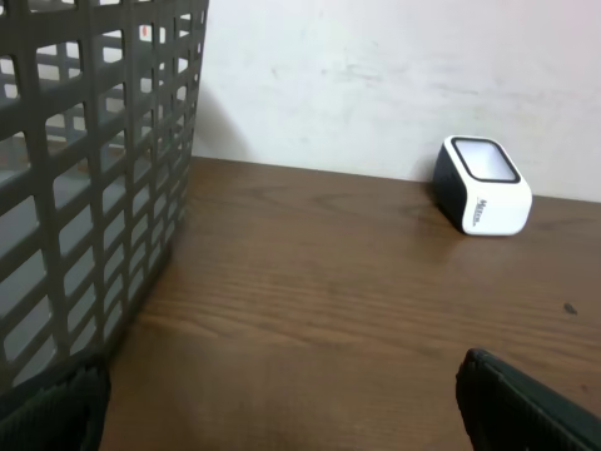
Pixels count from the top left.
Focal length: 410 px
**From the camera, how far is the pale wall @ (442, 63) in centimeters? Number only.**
55.3

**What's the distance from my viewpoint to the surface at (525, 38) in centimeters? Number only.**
53.9

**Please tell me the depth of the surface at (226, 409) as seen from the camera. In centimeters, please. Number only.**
26.6

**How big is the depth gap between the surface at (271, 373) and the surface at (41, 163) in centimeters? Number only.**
16.1

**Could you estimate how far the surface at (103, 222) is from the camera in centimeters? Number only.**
19.9

